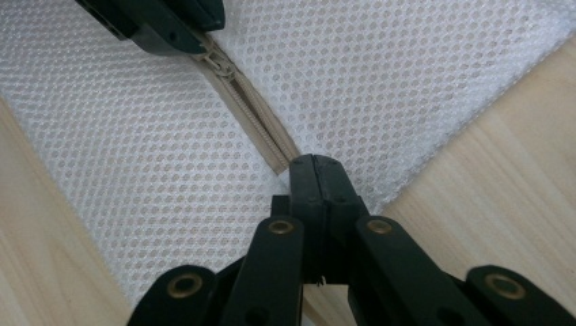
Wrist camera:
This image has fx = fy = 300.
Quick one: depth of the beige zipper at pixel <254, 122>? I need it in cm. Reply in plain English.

11.6 cm or so.

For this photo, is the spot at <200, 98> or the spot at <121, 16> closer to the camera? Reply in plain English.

Should be the spot at <121, 16>.

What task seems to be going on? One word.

Zipping

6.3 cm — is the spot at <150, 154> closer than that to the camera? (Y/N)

N

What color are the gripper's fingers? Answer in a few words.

Black or very dark

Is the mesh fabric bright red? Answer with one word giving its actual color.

White

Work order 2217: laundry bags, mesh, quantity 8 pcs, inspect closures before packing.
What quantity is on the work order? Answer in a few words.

8 pcs

